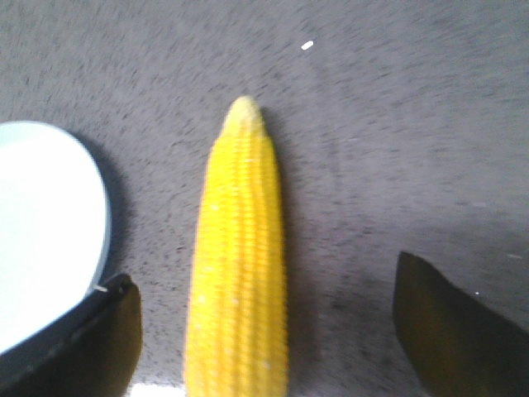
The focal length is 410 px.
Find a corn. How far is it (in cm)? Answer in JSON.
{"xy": [235, 349], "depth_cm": 19.0}
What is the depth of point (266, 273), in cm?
20.7
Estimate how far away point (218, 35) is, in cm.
32.8
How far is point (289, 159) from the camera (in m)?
0.272
